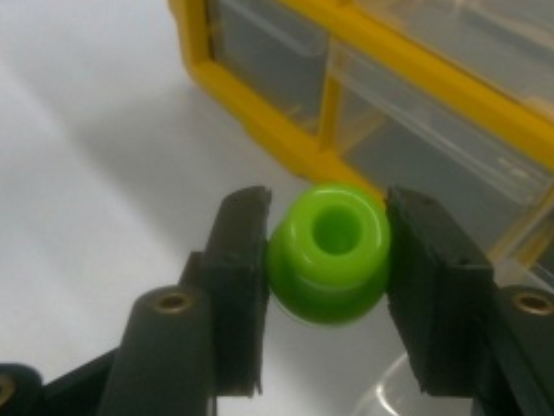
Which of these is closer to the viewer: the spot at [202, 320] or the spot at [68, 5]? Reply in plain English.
The spot at [202, 320] is closer to the camera.
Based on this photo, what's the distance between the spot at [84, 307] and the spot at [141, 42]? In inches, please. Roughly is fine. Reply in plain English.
Looks like 9 inches.
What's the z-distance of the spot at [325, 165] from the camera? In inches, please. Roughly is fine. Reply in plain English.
It's 11 inches away.
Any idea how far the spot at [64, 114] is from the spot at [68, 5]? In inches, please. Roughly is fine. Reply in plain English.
Looks like 6 inches.
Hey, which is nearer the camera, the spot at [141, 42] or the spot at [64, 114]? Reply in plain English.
That's the spot at [64, 114].
